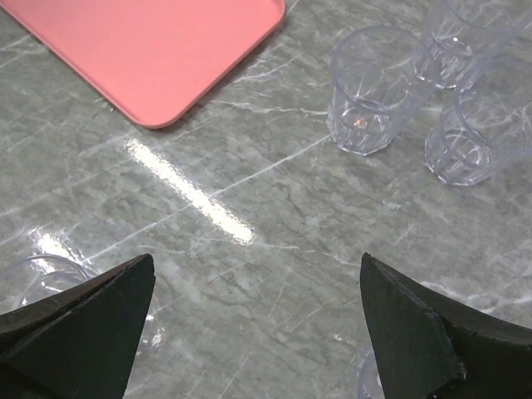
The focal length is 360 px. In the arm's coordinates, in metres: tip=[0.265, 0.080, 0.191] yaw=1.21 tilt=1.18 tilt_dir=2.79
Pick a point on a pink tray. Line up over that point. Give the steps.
Pink tray: at (153, 54)
Spot straight below the gripper: (270, 300)
Gap right in the picture ≈ -0.129 m
Gap up in the picture ≈ 0.266 m
Picture right, in the arm's axes = (cos(yaw), sin(yaw)) = (cos(1.21), sin(1.21)) = (0.353, 0.936)
Picture up, in the arm's axes = (-sin(yaw), cos(yaw)) = (-0.936, 0.353)
Move = gap right × picture right + gap up × picture up = -0.129 × (0.353, 0.936) + 0.266 × (-0.936, 0.353) = (-0.295, -0.027) m
Goal = tip + move = (0.265, 0.080) + (-0.295, -0.027) = (-0.030, 0.053) m
Distance to move = √((-0.295)² + (-0.027)²) = 0.296 m
Lined up before moving (within 0.02 m)? 0.296 ≥ 0.02, so no
